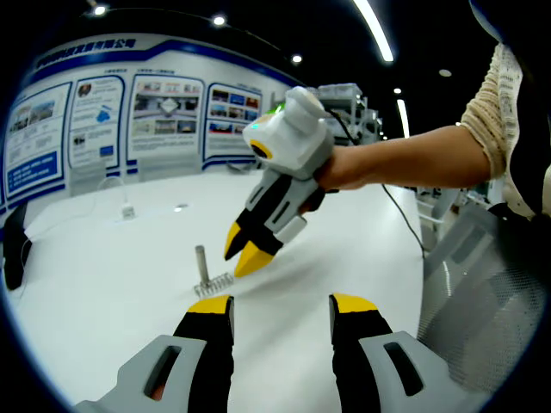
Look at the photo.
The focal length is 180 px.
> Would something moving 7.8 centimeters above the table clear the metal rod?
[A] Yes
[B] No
[A] Yes
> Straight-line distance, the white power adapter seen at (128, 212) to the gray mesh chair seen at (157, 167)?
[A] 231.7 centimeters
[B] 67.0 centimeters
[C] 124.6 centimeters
[B] 67.0 centimeters
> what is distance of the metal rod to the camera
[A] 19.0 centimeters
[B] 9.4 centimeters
[A] 19.0 centimeters
